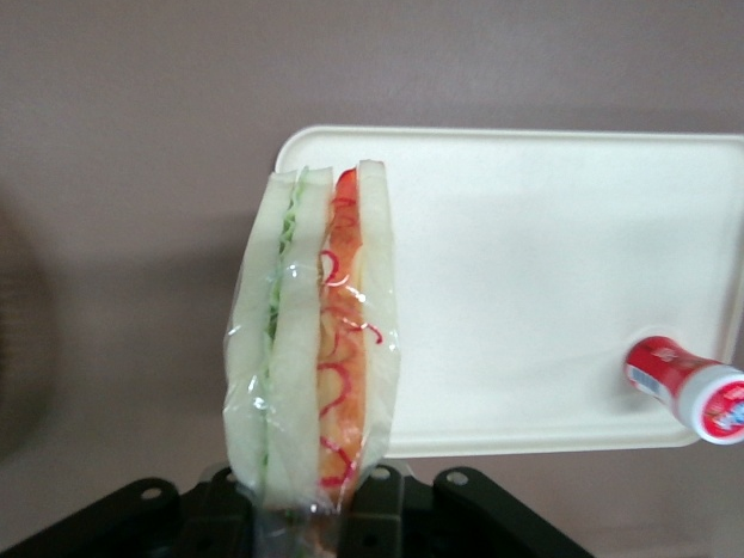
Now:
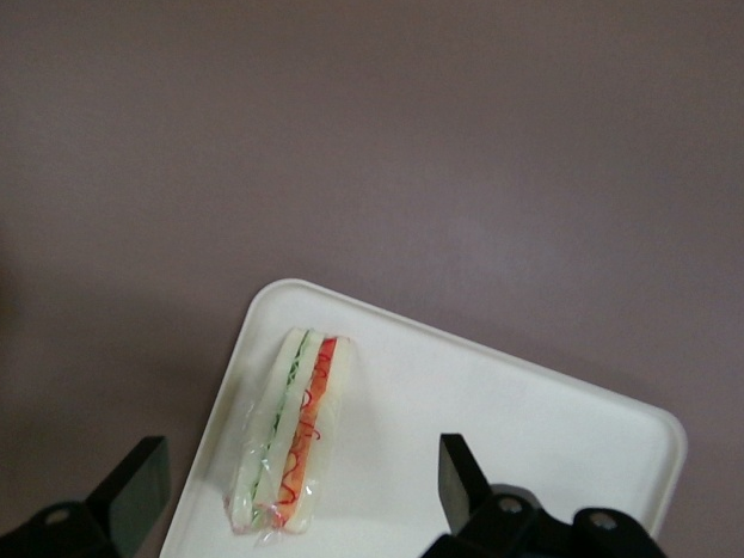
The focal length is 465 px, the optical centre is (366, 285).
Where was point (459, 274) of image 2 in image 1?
[480, 60]
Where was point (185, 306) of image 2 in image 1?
[213, 196]
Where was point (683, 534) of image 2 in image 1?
out of view
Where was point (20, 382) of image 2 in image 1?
[98, 320]
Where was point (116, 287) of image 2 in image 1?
[140, 201]
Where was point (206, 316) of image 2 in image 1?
[237, 198]
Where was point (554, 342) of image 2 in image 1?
[603, 100]
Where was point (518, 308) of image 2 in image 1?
[555, 76]
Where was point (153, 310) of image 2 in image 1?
[184, 211]
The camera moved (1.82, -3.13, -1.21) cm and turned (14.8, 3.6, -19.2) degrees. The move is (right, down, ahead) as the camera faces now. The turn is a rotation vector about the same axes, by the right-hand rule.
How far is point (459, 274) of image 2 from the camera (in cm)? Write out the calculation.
In image 1: (480, 60)
Lens distortion: small
With the camera's turn undone = (480, 60) rotated by (-14.8, -3.6, 19.2) degrees = (485, 234)
Parallax in y = 234 - 274 = -40 px
Pixels from centre = 234 - 285 = -51 px
Depth = (focal length * move down - pixels from centre * move ahead) / parallax = (465 * (-3.13) - (-51) * (-1.21)) / (-40) = (-1455.45 - 61.71) / (-40) = -1517.16 / (-40) = 37.9 cm
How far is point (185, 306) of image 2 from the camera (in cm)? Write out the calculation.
In image 1: (213, 196)
Lens distortion: small
With the camera's turn undone = (213, 196) rotated by (-14.8, -3.6, 19.2) degrees = (203, 265)
Parallax in y = 265 - 306 = -41 px
Pixels from centre = 265 - 285 = -20 px
Depth = (focal length * move down - pixels from centre * move ahead) / parallax = (465 * (-3.13) - (-20) * (-1.21)) / (-41) = (-1455.45 - 24.2) / (-41) = -1479.65 / (-41) = 36.1 cm
